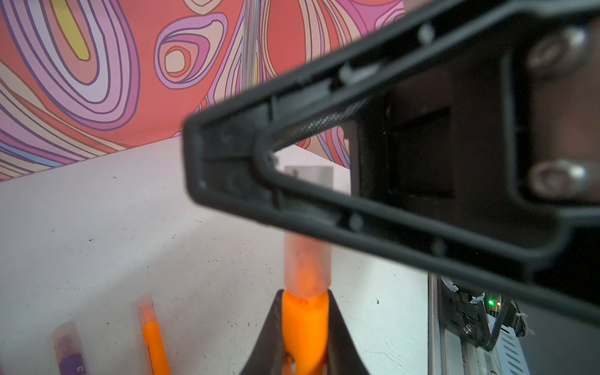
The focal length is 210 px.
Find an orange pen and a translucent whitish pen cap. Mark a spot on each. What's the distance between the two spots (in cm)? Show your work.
Orange pen: at (151, 332), depth ≈ 23.2 cm
Translucent whitish pen cap: at (65, 337), depth ≈ 21.9 cm
Difference in the image plane ≈ 8.0 cm
Depth difference = 23.2 - 21.9 = 1.3 cm
Straight-line distance = √(difference in the image plane² + depth difference²) = √(8.0² + 1.3²) = 8.1 cm
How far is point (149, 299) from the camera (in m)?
0.26
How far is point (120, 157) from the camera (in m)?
0.49
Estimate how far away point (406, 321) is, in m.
0.31
